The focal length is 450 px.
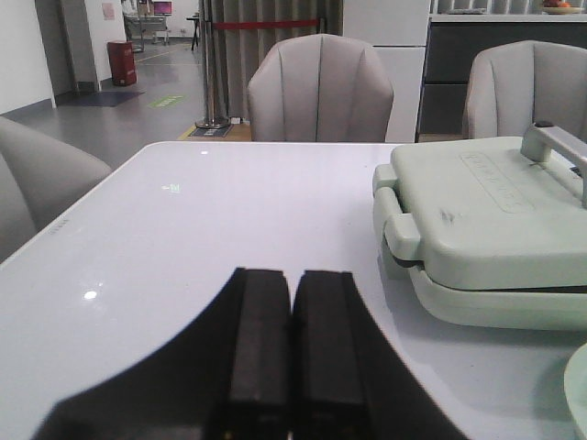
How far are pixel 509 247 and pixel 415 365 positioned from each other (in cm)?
11.5

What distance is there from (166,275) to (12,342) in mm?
145

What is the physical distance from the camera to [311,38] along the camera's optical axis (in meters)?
1.588

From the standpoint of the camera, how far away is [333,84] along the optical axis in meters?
1.576

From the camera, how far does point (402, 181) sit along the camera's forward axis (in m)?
0.467

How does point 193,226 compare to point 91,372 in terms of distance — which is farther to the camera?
point 193,226

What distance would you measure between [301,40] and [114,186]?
106.8 centimetres

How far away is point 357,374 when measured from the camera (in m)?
0.077

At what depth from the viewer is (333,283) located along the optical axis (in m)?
0.106

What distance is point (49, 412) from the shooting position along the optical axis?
31.4cm

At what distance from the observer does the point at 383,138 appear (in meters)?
1.508

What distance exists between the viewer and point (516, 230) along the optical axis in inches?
13.86

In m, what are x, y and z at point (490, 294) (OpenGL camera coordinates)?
(0.147, -0.071, -0.340)

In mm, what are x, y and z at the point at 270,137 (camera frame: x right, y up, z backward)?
(-85, 221, -1582)

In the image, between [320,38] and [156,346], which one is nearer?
[156,346]

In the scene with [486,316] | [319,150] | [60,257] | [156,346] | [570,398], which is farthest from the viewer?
[319,150]

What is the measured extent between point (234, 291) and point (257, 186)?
2.004 ft

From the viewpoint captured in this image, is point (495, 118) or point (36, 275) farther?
point (495, 118)

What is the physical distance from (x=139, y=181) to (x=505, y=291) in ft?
1.879

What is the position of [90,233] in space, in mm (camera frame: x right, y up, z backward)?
(-254, -42, -564)

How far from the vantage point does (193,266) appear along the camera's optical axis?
49.1 centimetres

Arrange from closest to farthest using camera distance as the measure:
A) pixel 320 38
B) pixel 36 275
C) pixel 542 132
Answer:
pixel 542 132
pixel 36 275
pixel 320 38

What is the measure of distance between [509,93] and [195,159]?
3.138ft
